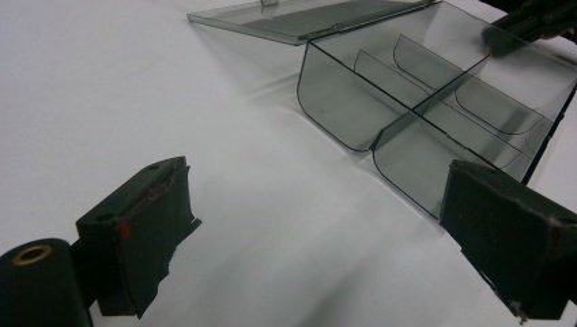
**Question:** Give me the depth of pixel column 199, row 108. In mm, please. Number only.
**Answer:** 174

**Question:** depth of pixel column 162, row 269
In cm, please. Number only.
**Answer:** 7.6

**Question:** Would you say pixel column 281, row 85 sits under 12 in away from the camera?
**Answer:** yes

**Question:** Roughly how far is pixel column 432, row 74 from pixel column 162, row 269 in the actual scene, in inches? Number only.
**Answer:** 10.1

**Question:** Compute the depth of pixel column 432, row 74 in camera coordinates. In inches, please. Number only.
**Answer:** 9.9

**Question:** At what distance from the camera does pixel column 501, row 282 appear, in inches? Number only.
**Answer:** 2.7

